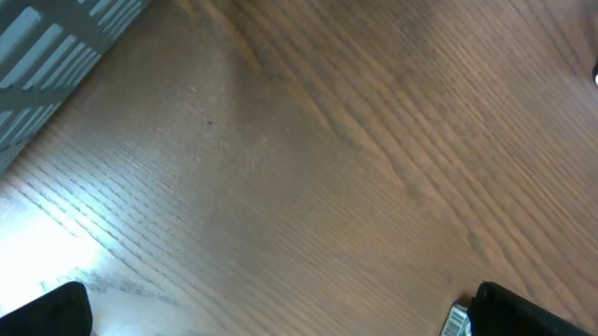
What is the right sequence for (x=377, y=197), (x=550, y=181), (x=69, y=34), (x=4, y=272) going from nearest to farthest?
(x=69, y=34) < (x=4, y=272) < (x=377, y=197) < (x=550, y=181)

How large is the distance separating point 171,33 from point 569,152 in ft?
1.251

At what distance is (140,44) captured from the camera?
0.891 feet

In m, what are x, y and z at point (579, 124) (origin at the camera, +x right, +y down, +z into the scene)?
(0.271, -0.042, 0.394)

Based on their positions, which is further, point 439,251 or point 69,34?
point 439,251

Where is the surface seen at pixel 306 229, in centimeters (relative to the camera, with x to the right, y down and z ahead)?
(0.5, 5.1, 32.5)

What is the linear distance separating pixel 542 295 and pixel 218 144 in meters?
0.356

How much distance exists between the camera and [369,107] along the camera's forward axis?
32.8 cm

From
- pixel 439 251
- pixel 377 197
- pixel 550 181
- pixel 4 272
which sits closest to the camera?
pixel 4 272

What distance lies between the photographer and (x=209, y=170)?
29.6cm

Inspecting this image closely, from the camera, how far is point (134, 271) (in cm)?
28.9

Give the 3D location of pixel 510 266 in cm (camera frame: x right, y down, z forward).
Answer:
(20.3, 9.5, 39.1)

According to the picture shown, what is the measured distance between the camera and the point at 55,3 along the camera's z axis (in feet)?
0.422

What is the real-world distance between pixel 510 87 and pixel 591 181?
0.456 feet

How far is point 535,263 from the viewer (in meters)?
0.399

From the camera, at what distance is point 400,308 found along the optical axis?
1.185 feet

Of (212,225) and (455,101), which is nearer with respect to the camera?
(212,225)

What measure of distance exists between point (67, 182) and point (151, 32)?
0.400 ft

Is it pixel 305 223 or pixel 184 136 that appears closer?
pixel 184 136

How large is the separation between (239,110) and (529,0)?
28.0 centimetres

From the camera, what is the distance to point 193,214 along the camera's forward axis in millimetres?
297

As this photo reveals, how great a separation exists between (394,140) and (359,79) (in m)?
0.060

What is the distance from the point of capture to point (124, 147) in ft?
0.908
